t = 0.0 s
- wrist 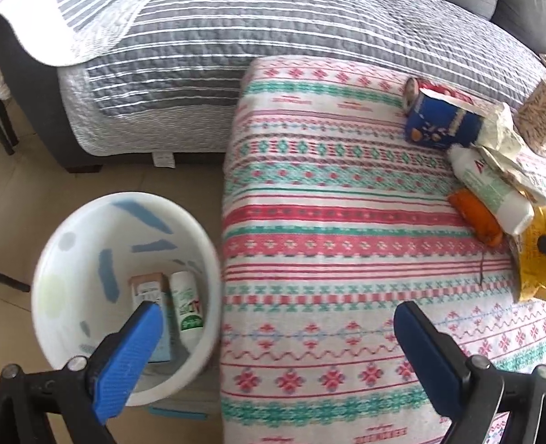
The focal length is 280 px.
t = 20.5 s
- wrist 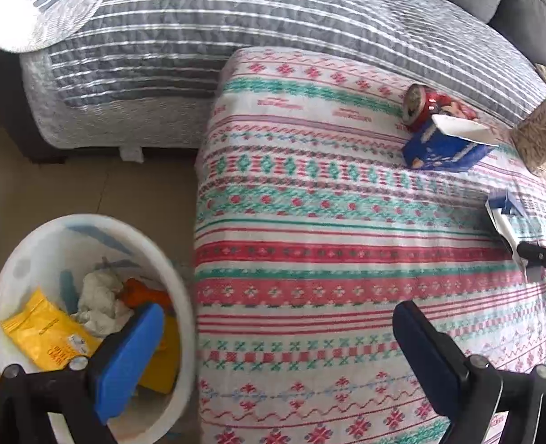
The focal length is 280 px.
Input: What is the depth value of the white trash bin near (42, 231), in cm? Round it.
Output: 17
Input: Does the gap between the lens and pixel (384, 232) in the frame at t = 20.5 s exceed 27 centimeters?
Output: Nope
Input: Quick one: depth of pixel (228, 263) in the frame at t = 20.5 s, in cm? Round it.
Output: 17
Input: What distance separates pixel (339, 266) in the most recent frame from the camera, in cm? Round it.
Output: 18
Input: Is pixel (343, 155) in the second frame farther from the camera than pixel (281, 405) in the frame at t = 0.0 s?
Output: Yep
